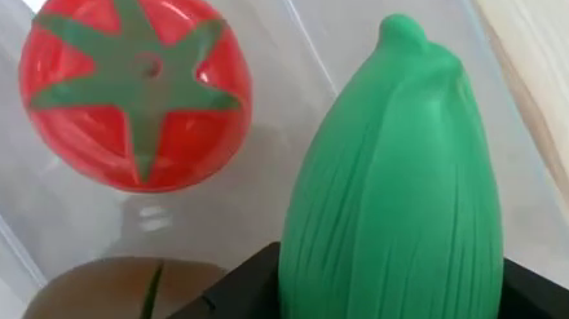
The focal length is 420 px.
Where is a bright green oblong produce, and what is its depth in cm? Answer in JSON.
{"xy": [391, 274], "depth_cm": 6.7}
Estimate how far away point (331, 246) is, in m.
0.071
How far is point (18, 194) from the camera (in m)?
0.131
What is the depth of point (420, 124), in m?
0.067
